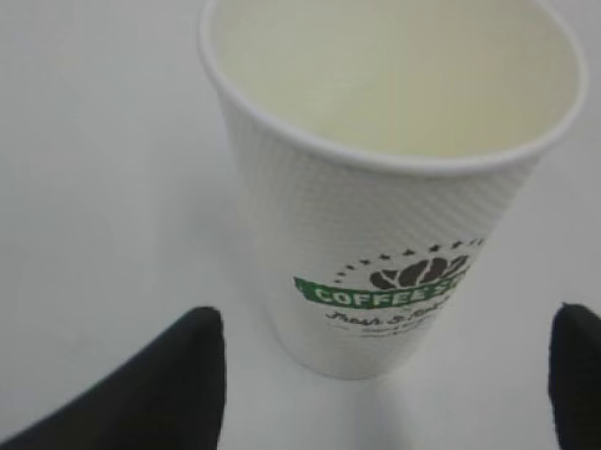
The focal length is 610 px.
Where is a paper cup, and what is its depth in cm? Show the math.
Pixel: (369, 234)
Edge pixels: (239, 187), (584, 95)
Size in pixels = sqrt((584 - 239)**2 + (187 - 95)**2) = 357 px
True size ~ 8.3 cm
Distance = focal length * true size / size in pixels = 610 * 8.3 / 357 = 14.2 cm
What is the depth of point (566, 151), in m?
0.305
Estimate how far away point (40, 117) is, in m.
0.275
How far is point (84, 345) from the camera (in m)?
0.205
